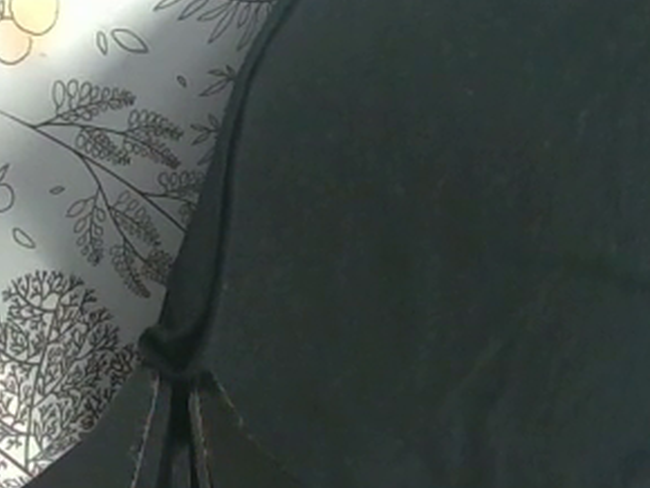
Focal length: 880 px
**Straight-line distance, the black cloth seen at (559, 137) to the surface at (220, 236)? (in inches)**
5.1 inches

**which one closer to camera, the black cloth seen at (559, 137) or the surface at (220, 236)?**
the surface at (220, 236)

**Who's farther from the camera here, the surface at (346, 12) or the surface at (577, 54)?**
the surface at (577, 54)

**Tell me the distance from the viewpoint to the surface at (409, 23). (in inches)**
8.5 inches

